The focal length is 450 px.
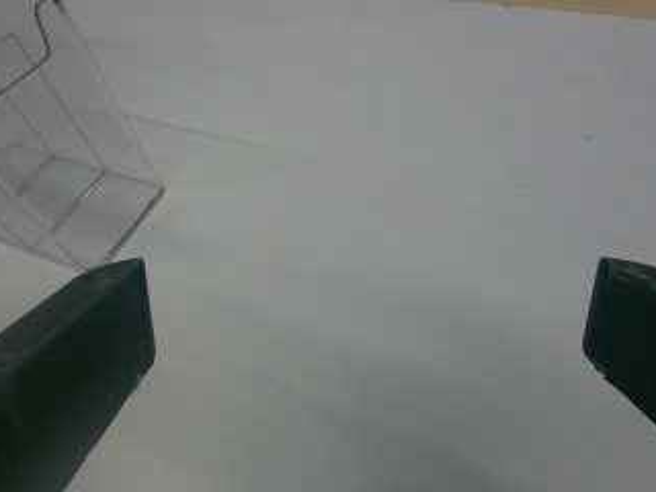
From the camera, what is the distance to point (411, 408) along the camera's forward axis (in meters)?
0.156

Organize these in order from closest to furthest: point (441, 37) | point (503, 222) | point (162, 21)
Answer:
point (503, 222) → point (441, 37) → point (162, 21)

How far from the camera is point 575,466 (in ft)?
0.460

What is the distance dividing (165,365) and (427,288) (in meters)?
0.110

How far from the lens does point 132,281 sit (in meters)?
0.080

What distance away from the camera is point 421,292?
182 mm

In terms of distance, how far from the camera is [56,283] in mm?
205

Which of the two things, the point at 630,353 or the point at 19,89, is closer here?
the point at 630,353

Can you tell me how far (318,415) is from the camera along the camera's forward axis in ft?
0.518

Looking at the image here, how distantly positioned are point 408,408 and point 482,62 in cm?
21.1

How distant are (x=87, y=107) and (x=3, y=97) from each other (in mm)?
35

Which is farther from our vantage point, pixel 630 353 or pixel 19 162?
pixel 19 162

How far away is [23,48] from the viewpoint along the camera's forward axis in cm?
17.3

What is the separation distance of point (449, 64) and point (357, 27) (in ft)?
0.256

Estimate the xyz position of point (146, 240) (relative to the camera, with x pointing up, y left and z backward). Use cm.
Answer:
(0.2, 8.8, -21.5)

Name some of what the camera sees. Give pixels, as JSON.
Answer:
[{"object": "clear holder", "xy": [17, 154]}]

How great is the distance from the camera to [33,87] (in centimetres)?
15.4

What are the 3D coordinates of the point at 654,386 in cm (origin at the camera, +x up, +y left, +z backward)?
(-2.3, -5.4, -7.3)
